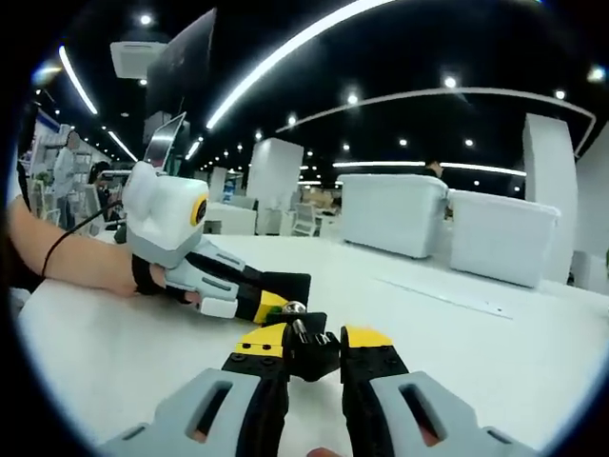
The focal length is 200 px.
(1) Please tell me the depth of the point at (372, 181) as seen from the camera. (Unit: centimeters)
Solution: 69.2 centimeters
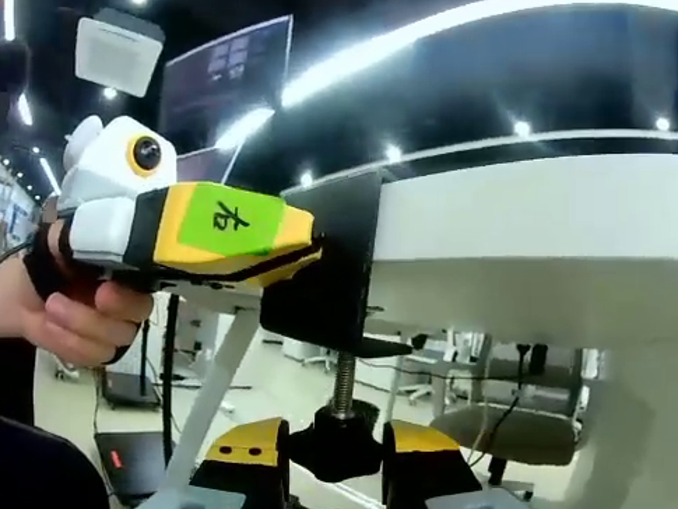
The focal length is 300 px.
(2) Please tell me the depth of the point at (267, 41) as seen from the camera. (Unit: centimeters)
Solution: 75.6 centimeters
